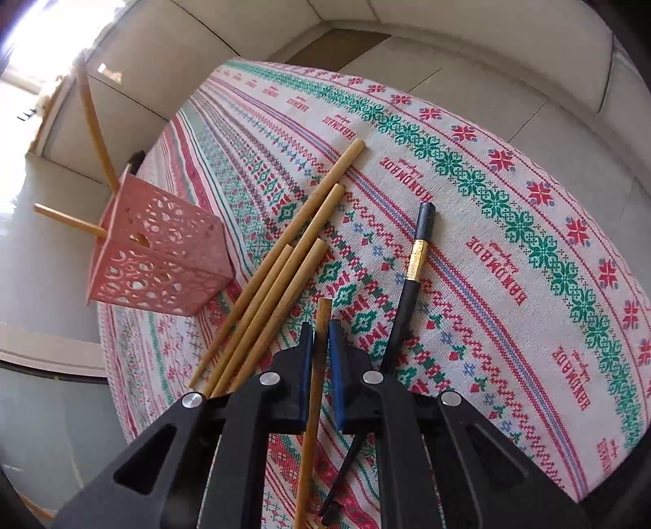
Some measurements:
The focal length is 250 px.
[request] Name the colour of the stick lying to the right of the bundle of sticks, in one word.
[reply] Black
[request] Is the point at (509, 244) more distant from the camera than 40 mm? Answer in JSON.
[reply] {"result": true}
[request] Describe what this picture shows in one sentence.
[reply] A black two-fingered gripper reaches over a patterned tablecloth with one wooden stick between its fingers, near more wooden sticks, a black stick with a gold band and a pink perforated holder with sticks in it.
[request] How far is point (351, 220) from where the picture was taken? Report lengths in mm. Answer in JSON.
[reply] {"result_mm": 130}
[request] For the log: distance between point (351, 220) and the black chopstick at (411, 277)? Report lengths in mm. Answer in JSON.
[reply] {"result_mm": 46}
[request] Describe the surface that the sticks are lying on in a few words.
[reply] A round table with a patterned cloth
